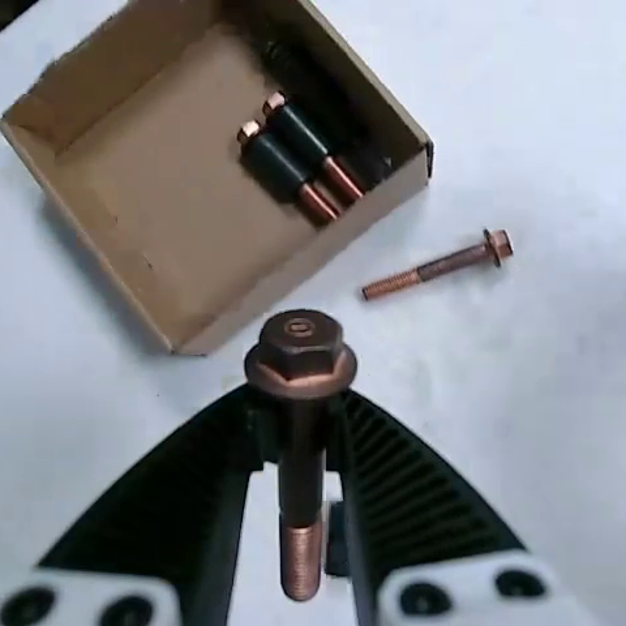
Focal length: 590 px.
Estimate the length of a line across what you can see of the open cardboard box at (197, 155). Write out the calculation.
Actual size ≈ 15.1 cm
Edge pixels: (85, 243), (345, 40)
Size in pixels = √((345 - 85)² + (243 - 40)²) = 330 px
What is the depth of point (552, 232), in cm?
29.1
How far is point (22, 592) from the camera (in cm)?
7.4
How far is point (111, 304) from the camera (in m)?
0.33
